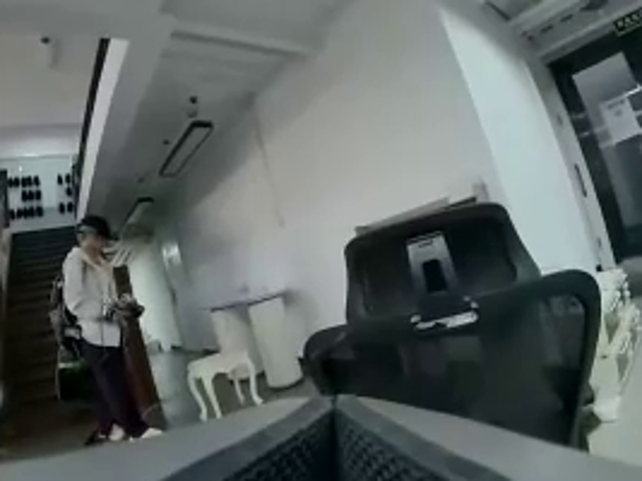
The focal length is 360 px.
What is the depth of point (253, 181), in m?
3.240
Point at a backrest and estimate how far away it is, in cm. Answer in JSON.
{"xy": [482, 265], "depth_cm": 55.5}
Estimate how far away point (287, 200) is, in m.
2.886
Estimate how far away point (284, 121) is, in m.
2.815
